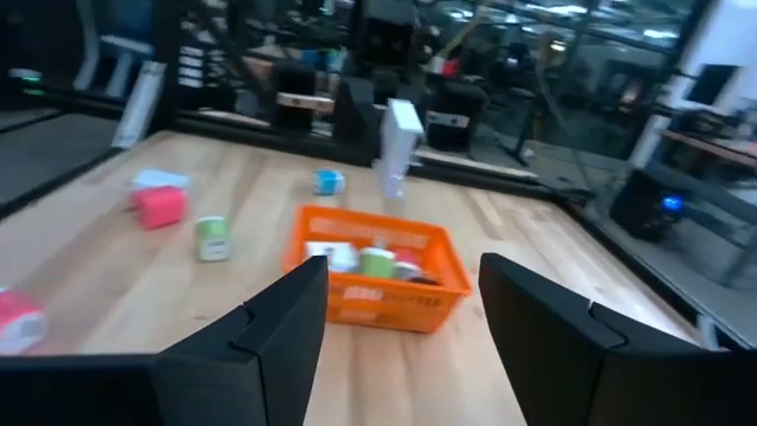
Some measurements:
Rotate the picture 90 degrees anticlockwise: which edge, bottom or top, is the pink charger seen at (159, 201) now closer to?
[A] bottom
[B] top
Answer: A
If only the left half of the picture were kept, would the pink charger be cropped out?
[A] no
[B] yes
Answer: A
